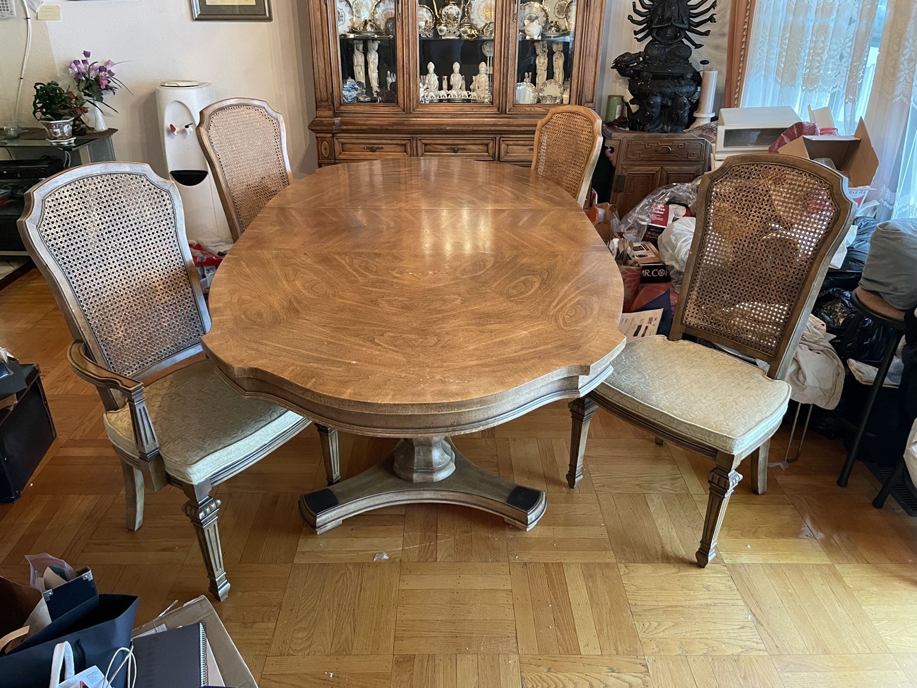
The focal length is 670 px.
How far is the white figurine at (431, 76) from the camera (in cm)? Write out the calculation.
Opposite edges: (431, 61), (431, 92)
True size ≈ 15.5 cm
Size in the image = 92 - 61 = 31 px
Distance = focal length · true size / size in the image = 670 · 15.5 / 31 = 335.0 cm
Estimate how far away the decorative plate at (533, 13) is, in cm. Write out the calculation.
Opposite edges: (522, 3), (522, 30)
True size ≈ 13.2 cm
Size in the image = 30 - 3 = 27 px
Distance = focal length · true size / size in the image = 670 · 13.2 / 27 = 327.6 cm
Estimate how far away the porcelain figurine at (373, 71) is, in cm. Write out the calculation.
Opposite edges: (372, 40), (373, 95)
True size ≈ 28.1 cm
Size in the image = √((373 - 372)² + (95 - 40)²) = 55 px
Distance = focal length · true size / size in the image = 670 · 28.1 / 55 = 342.3 cm
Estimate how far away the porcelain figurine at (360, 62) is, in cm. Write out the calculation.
Opposite edges: (358, 40), (359, 82)
True size ≈ 21.3 cm
Size in the image = √((359 - 358)² + (82 - 40)²) = 42 px
Distance = focal length · true size / size in the image = 670 · 21.3 / 42 = 339.8 cm
